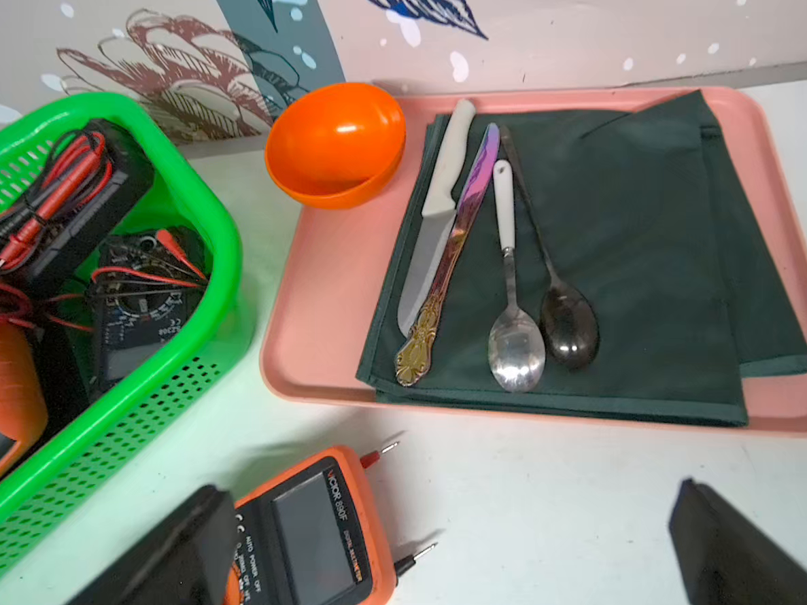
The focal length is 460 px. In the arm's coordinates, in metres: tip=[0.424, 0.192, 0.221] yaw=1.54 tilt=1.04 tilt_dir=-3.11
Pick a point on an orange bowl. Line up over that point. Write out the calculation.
Orange bowl: at (335, 143)
Going straight down, the gripper lands at: (490, 541)
Gap right in the picture ≈ -0.119 m
Gap up in the picture ≈ 0.269 m
Picture right, in the arm's axes = (cos(yaw), sin(yaw)) = (cos(1.54), sin(1.54)) = (0.031, 1.000)
Picture up, in the arm's axes = (-sin(yaw), cos(yaw)) = (-1.000, 0.031)
Move = gap right * picture right + gap up * picture up = -0.119 * (0.031, 1.000) + 0.269 * (-1.000, 0.031) = (-0.273, -0.111) m
Target = tip + move = (0.424, 0.192) + (-0.273, -0.111) = (0.151, 0.081) m
Distance to move = sqrt((-0.273)^2 + (-0.111)^2) = 0.295 m
Lined up to begin with (within 0.02 m)? 0.295 >= 0.02, so no
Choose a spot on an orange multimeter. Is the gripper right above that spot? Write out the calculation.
Orange multimeter: at (313, 577)
Going straight down, the gripper lands at: (490, 541)
Gap right in the picture ≈ -0.091 m
Gap up in the picture ≈ -0.017 m
Picture right, in the arm's axes = (cos(yaw), sin(yaw)) = (cos(1.54), sin(1.54)) = (0.031, 1.000)
Picture up, in the arm's axes = (-sin(yaw), cos(yaw)) = (-1.000, 0.031)
Move = gap right * picture right + gap up * picture up = -0.091 * (0.031, 1.000) + (-0.017) * (-1.000, 0.031) = (0.014, -0.092) m
Target = tip + move = (0.424, 0.192) + (0.014, -0.092) = (0.438, 0.100) m
Distance to move = sqrt(0.014^2 + (-0.092)^2) = 0.093 m
Lined up (within 0.02 m)? 0.093 >= 0.02, so no
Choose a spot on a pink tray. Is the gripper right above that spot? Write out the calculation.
Pink tray: at (340, 254)
Going straight down, the gripper lands at: (490, 541)
Gap right in the picture ≈ -0.114 m
Gap up in the picture ≈ 0.185 m
Picture right, in the arm's axes = (cos(yaw), sin(yaw)) = (cos(1.54), sin(1.54)) = (0.031, 1.000)
Picture up, in the arm's axes = (-sin(yaw), cos(yaw)) = (-1.000, 0.031)
Move = gap right * picture right + gap up * picture up = -0.114 * (0.031, 1.000) + 0.185 * (-1.000, 0.031) = (-0.189, -0.108) m
Target = tip + move = (0.424, 0.192) + (-0.189, -0.108) = (0.235, 0.084) m
Distance to move = sqrt((-0.189)^2 + (-0.108)^2) = 0.218 m
Lined up (within 0.02 m)? 0.218 >= 0.02, so no
